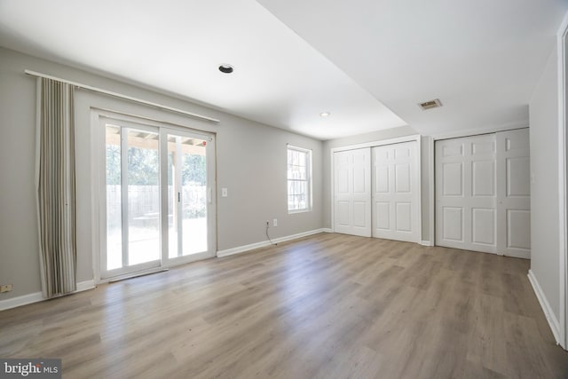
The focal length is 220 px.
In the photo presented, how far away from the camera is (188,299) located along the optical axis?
2.38 metres

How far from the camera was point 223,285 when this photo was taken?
8.93ft

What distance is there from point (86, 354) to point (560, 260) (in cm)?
348

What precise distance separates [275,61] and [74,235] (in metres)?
2.96

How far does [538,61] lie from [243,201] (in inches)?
161

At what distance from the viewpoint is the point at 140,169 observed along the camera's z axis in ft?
10.3

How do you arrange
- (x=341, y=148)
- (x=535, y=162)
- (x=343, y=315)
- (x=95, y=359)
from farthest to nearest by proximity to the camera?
(x=341, y=148) > (x=535, y=162) > (x=343, y=315) > (x=95, y=359)

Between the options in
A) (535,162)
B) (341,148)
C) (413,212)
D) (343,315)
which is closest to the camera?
(343,315)

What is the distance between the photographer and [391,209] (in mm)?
5086

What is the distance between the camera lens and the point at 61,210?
246cm

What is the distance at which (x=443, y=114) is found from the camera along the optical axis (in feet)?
11.4

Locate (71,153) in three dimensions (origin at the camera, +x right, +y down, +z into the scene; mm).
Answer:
(-2396, -400, 2533)

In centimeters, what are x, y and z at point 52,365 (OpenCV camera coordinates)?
(-152, 115, 148)

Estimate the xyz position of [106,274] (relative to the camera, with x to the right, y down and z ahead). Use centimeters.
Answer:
(-224, 107, 283)

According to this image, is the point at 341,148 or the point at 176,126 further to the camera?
the point at 341,148

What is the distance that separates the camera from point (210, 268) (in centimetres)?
332

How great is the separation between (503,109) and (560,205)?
2.36 metres

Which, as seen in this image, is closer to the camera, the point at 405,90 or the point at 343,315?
the point at 343,315

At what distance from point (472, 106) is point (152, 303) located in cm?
470

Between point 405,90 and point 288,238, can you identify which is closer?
point 405,90

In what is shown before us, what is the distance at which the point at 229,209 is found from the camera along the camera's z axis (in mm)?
4078

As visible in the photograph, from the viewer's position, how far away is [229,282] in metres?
2.80

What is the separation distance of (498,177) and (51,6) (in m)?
6.01
